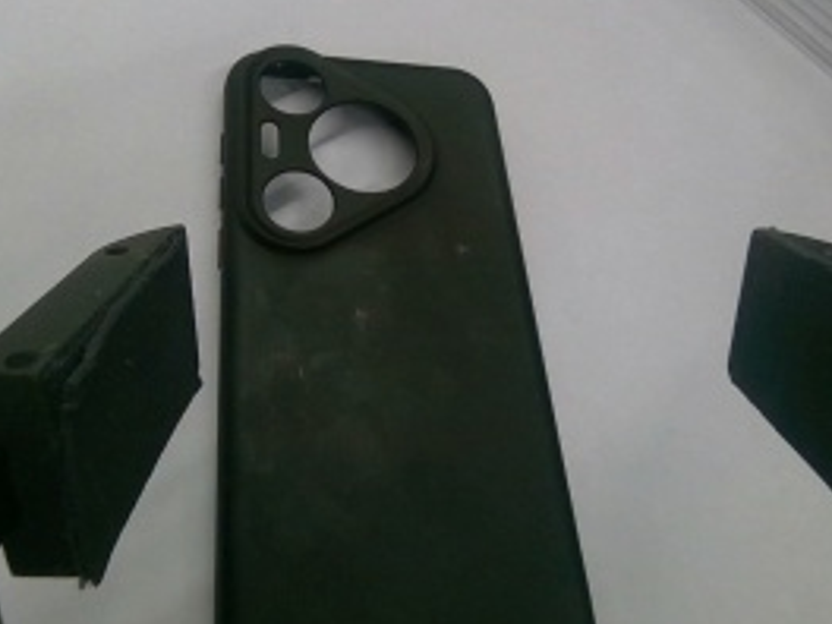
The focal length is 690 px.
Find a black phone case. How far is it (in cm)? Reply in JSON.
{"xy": [395, 521], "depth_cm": 14.4}
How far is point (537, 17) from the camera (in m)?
0.239
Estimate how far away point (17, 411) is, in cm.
6.2
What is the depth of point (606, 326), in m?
0.188
